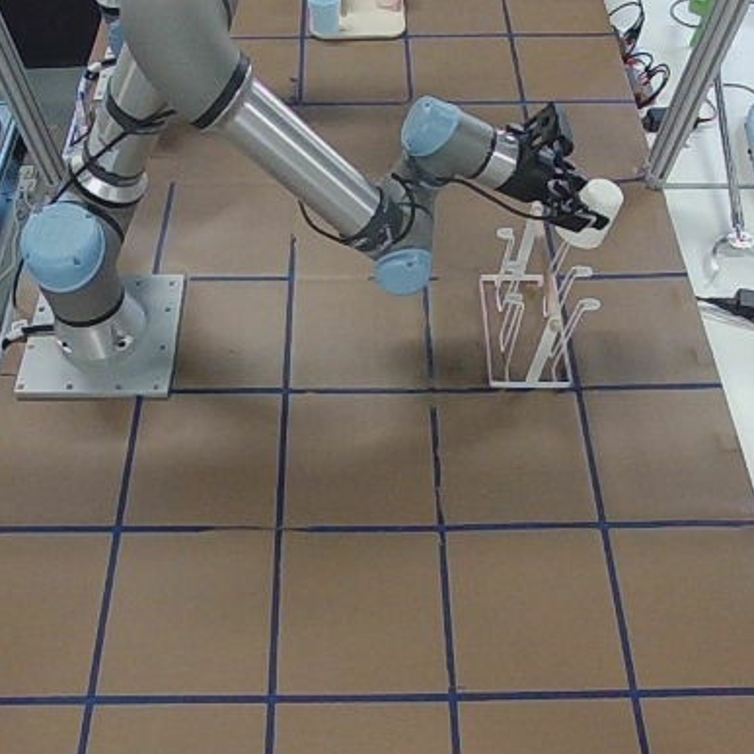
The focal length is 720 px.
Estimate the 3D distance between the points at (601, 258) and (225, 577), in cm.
87.1
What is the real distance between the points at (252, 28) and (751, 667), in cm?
163.2
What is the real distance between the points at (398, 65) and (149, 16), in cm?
99.8
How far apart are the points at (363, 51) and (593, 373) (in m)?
0.956
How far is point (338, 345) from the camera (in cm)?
122.3
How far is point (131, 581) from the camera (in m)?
1.028
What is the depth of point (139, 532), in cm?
105.9
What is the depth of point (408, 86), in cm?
156.8
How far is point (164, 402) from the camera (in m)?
1.177
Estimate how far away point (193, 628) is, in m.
0.989
